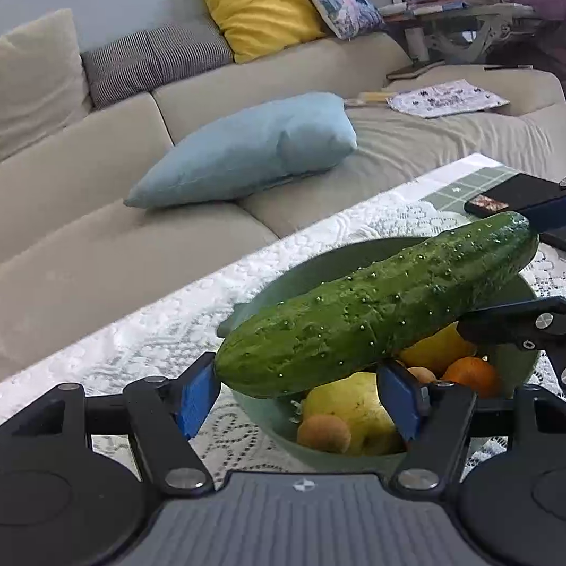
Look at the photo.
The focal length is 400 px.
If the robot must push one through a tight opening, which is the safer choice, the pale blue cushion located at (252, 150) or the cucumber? the cucumber
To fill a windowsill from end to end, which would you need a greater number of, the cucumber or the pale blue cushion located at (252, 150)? the cucumber
